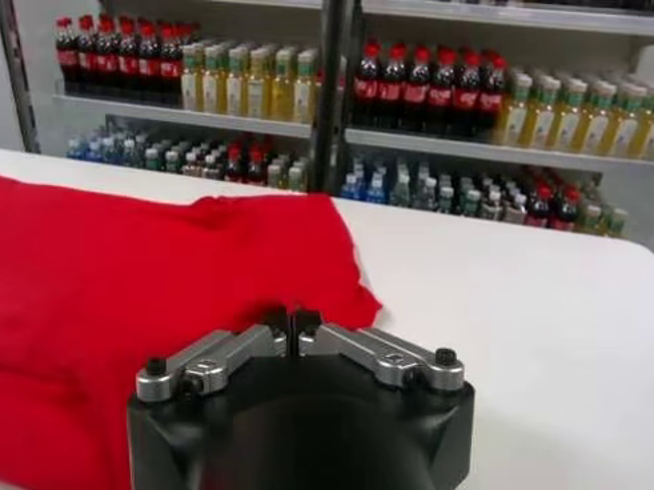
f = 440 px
Give an estimate of the distance between the T-shirt at (71, 293) and pixel (183, 121).
Estimated: 113.0 cm.
Give an estimate of the distance between pixel (646, 432) and pixel (37, 320).
Estimated: 43.6 cm.
Give an estimate of the distance between pixel (53, 176) and pixel (565, 211).
Estimated: 132.1 cm.
Give an estimate of the distance between pixel (428, 57) and pixel (633, 325).
Estimated: 104.5 cm.
Is the T-shirt at (71, 293) less than 30 cm from the camera? Write 1 for yes and 0 for no.
0
